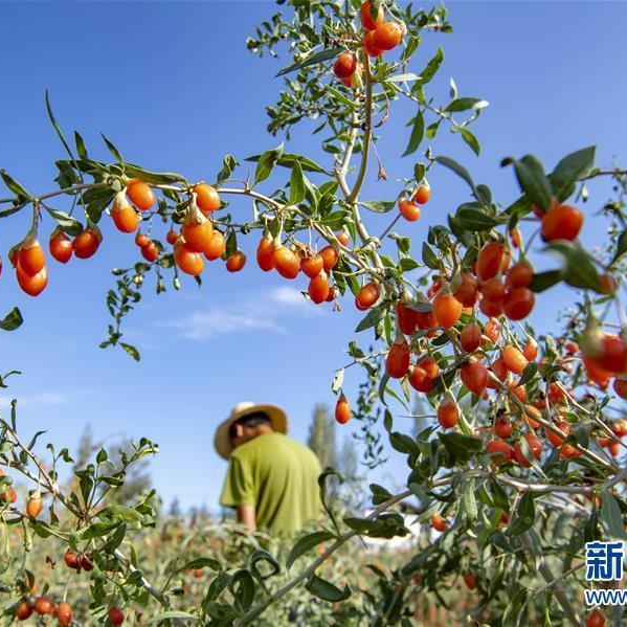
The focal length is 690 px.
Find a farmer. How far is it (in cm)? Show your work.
Location: (267, 471)
Edges: (239, 404), (293, 533)
Size in pixels = sqrt((293 - 239)**2 + (533 - 404)**2) = 140 px
True size ~ 59.5 cm
Depth = focal length * true size / size in pixels = 690 * 59.5 / 140 = 293.2 cm
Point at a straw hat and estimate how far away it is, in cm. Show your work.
Location: (239, 413)
Edges: (214, 440), (281, 408)
Size in pixels = sqrt((281 - 214)**2 + (440 - 408)**2) = 74 px
True size ~ 39.4 cm
Depth = focal length * true size / size in pixels = 690 * 39.4 / 74 = 367.4 cm
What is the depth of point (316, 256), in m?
1.155
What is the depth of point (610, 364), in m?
0.902
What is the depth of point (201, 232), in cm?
108.0
